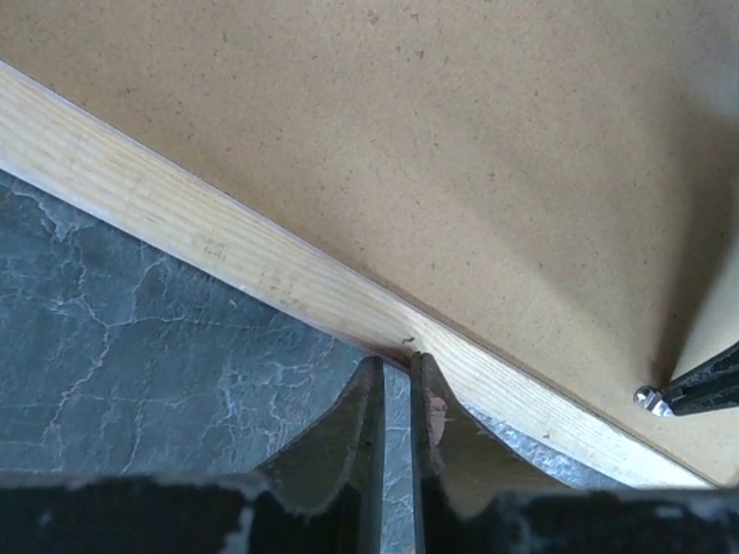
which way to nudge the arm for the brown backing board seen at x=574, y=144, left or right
right
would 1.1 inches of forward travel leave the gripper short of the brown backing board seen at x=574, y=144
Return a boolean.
true
